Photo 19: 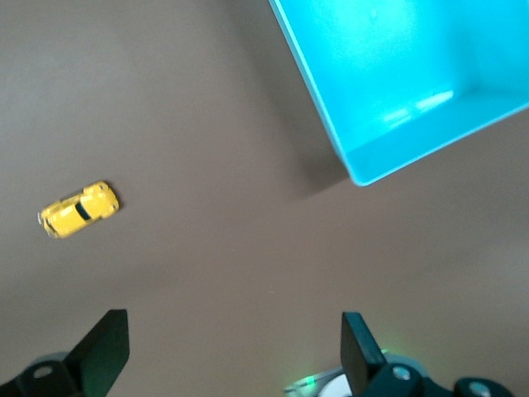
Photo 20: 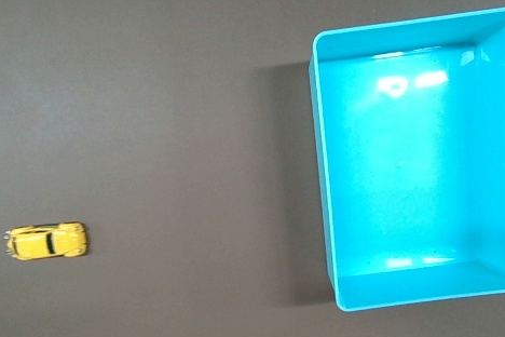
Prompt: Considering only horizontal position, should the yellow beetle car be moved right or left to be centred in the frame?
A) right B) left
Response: A

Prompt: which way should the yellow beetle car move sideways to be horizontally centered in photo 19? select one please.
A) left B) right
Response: B

